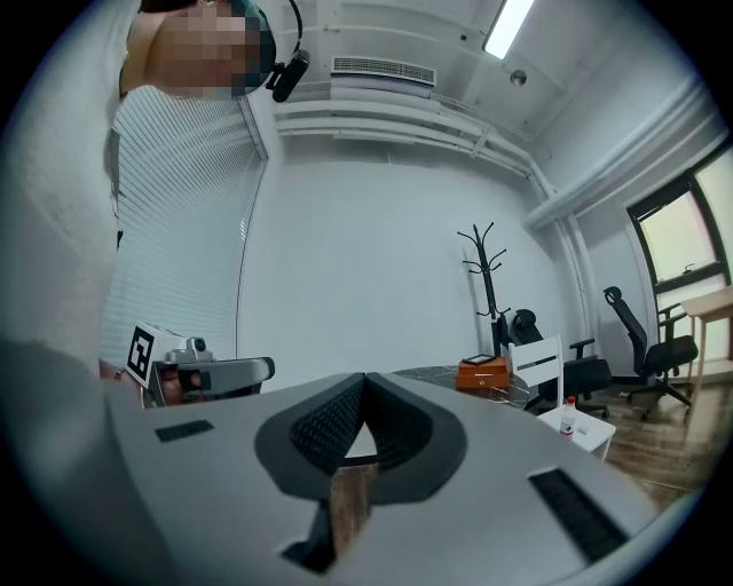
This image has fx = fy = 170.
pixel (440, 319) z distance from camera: 4.1 ft
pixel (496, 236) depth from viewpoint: 5.0 ft
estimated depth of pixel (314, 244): 4.2 ft
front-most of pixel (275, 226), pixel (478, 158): pixel (275, 226)
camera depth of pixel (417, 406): 0.2 ft
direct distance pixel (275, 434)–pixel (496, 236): 6.9 ft
